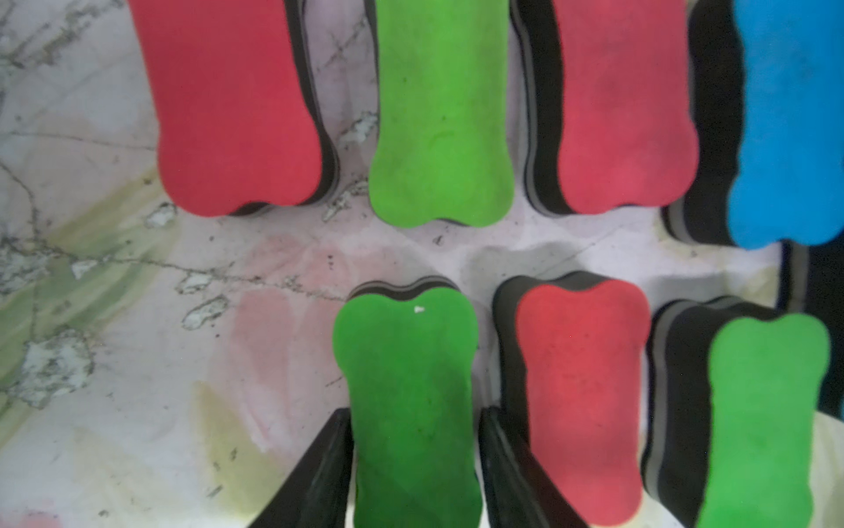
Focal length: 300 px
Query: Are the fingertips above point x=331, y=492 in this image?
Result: yes
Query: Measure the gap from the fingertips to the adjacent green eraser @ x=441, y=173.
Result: 74 mm
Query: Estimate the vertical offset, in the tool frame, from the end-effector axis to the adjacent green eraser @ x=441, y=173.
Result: up: 73 mm
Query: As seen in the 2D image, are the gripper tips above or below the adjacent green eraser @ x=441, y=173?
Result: below
